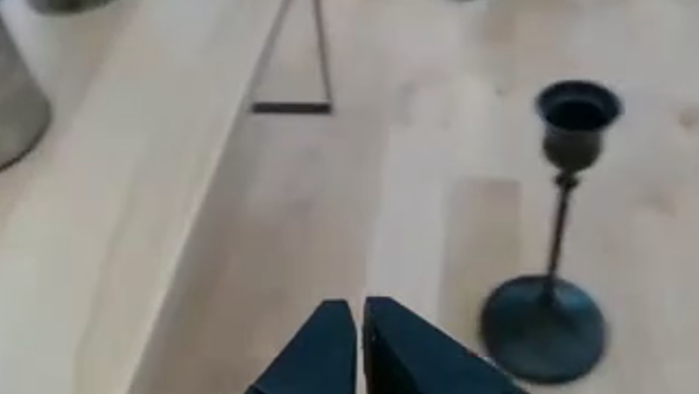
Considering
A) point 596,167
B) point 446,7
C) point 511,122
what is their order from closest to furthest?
1. point 596,167
2. point 511,122
3. point 446,7

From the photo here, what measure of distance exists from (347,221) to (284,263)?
0.053 m

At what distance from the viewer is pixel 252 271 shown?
0.461 metres

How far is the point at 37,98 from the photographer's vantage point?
343mm

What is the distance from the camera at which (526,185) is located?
489 mm

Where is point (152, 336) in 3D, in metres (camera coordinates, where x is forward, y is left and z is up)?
(0.261, 0.075, -0.053)

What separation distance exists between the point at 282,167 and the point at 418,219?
0.113 m

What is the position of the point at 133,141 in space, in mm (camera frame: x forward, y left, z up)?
(337, 107, 27)

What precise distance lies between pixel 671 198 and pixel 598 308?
0.109 meters

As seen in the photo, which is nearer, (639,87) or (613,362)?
(613,362)

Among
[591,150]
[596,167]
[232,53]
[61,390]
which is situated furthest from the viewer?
[596,167]

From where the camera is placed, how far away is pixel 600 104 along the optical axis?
0.291m

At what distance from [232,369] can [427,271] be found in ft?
0.444

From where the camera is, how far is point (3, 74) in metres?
0.315

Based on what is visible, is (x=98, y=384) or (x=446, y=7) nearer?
(x=98, y=384)

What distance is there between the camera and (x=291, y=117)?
0.562 metres

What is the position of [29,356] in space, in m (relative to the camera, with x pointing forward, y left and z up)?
(0.257, 0.123, -0.061)

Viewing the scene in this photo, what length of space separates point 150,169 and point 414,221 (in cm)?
20.9

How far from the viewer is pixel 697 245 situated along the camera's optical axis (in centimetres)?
44.4

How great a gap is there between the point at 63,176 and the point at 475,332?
0.245 meters

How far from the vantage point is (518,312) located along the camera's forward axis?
40.6 cm

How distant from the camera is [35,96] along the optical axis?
34.1 cm

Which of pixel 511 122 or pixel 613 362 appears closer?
pixel 613 362
